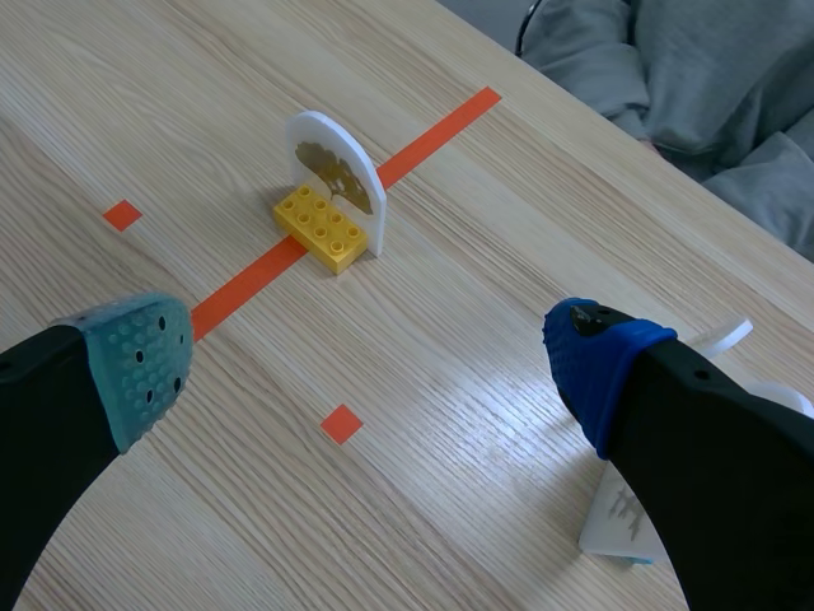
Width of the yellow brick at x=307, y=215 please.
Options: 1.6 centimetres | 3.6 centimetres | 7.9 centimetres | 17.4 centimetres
3.6 centimetres

